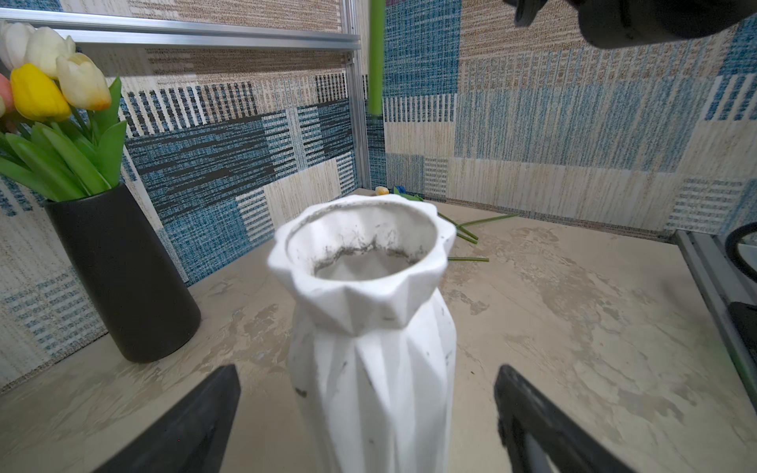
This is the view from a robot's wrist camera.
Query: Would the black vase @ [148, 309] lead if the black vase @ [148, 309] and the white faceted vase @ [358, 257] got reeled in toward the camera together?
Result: No
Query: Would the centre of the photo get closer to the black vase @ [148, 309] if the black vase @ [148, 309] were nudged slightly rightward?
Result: Yes
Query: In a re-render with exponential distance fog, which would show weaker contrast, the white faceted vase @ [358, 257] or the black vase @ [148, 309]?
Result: The black vase
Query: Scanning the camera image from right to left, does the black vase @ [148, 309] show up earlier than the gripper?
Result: No
